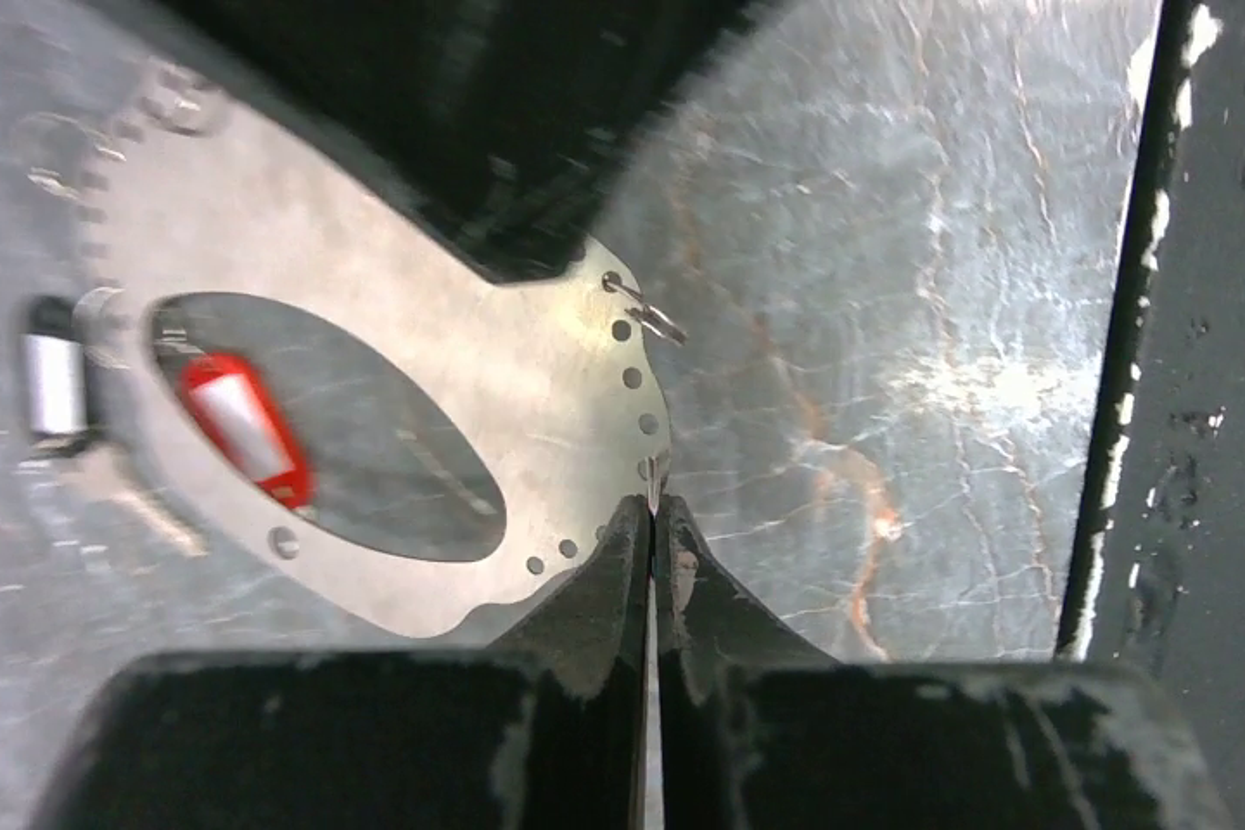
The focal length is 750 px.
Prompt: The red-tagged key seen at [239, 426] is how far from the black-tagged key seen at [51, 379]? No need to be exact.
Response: About 0.06 metres.

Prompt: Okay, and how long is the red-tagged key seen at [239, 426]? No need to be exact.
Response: About 0.05 metres.

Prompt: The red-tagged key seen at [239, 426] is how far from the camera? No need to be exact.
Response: About 0.21 metres.

